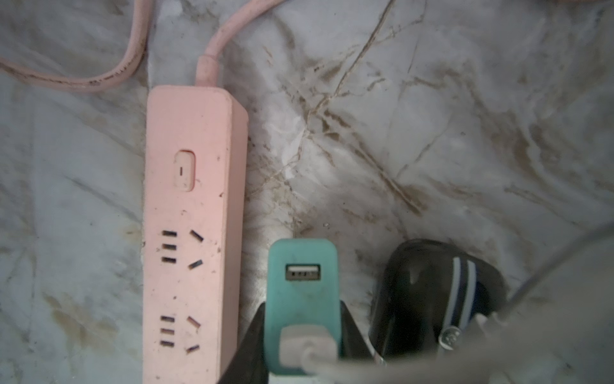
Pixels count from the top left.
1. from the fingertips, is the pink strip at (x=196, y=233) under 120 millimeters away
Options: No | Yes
Yes
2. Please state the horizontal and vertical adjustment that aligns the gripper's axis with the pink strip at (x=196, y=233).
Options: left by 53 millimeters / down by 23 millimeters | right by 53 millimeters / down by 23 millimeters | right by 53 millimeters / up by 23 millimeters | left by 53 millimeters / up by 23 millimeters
left by 53 millimeters / up by 23 millimeters
